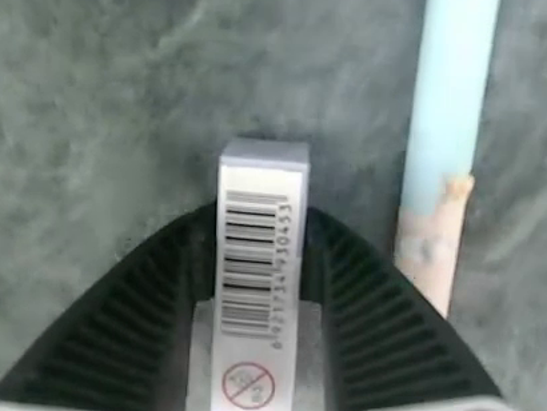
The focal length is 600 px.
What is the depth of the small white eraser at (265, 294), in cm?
11.7
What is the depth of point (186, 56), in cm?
11.5
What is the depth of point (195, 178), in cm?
12.2
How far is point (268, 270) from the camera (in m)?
0.115
